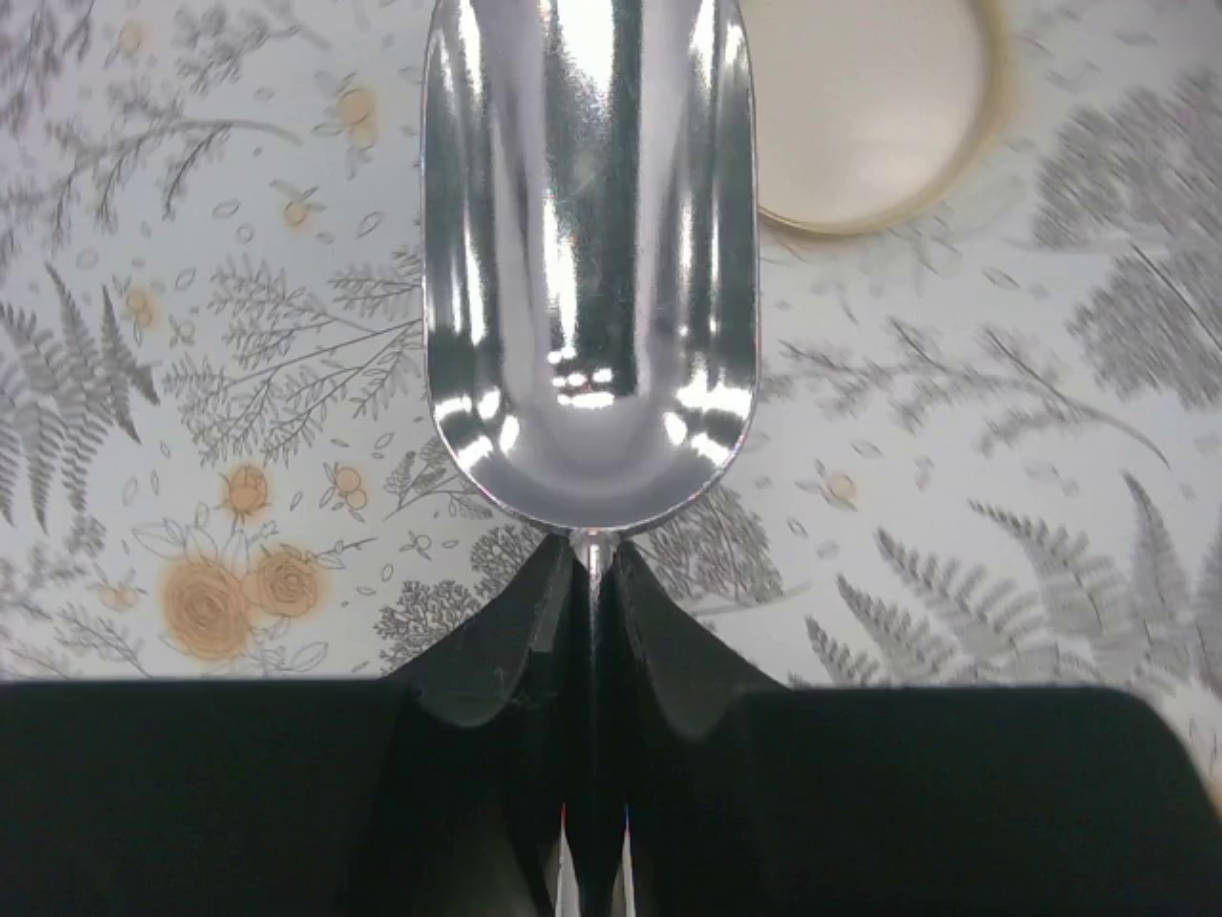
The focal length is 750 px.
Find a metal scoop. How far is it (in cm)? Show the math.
Position in the image: (592, 253)
Edges: (428, 360), (757, 360)
Span in the image = 757 − 428 = 329 px
Actual span ≈ 5.7 cm
Depth = focal length × actual span / span in the image = 750 × 5.7 / 329 = 13.0 cm
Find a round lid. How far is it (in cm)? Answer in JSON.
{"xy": [881, 94], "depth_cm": 21.7}
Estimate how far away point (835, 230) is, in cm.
22.3
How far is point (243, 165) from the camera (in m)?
0.267
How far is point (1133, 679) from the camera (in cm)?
22.8
